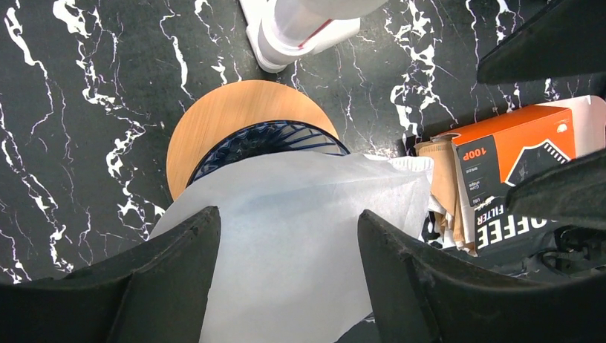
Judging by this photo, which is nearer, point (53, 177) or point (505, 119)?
point (53, 177)

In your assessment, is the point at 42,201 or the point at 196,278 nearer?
the point at 196,278

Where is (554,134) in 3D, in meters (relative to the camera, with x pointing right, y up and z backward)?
(0.265, 0.039, -0.343)

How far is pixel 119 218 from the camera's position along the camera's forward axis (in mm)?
350

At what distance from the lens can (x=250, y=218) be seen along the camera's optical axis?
0.142 metres

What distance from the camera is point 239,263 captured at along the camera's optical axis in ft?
0.477

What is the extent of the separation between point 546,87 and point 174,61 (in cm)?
42.9

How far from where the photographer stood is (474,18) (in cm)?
36.1

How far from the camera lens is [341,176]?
142 mm

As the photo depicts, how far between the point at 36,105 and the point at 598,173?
1.388 feet

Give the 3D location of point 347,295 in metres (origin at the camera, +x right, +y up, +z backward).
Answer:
(0.021, -0.060, -0.156)

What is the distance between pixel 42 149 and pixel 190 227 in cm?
31.9

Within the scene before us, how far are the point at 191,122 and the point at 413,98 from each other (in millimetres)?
263

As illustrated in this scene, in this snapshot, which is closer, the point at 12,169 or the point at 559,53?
the point at 559,53

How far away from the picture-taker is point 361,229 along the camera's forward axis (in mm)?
140

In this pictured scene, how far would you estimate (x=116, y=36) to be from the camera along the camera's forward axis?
312mm

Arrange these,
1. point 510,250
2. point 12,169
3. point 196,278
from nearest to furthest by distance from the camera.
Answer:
1. point 196,278
2. point 12,169
3. point 510,250

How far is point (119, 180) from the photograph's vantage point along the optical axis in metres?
0.342

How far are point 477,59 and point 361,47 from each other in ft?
0.455

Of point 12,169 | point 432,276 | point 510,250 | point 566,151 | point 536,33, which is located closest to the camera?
point 432,276

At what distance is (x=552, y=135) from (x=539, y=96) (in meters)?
0.075

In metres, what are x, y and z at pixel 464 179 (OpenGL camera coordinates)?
(0.168, -0.008, -0.338)

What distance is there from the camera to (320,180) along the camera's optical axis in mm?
140
